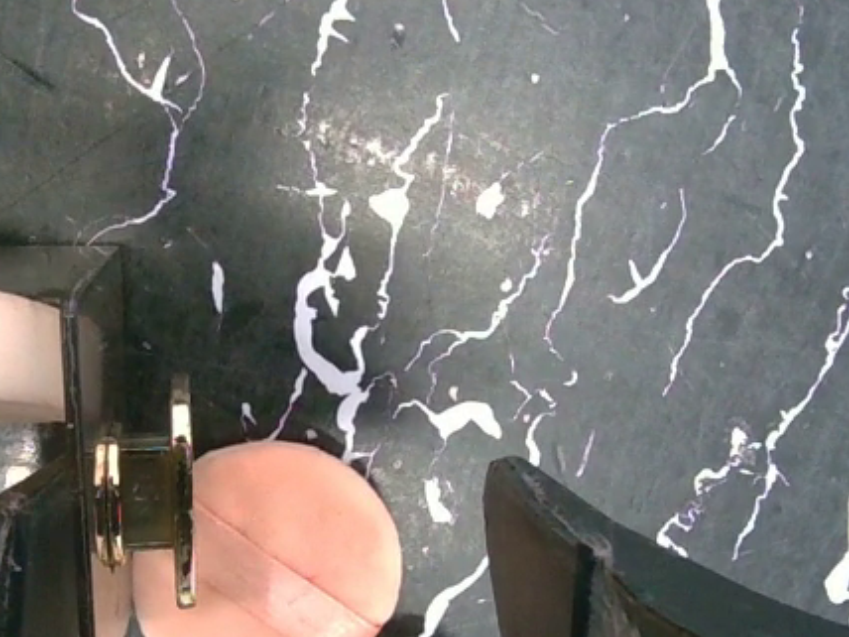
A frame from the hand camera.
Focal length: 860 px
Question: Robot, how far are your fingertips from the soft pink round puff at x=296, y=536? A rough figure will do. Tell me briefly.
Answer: 4 centimetres.

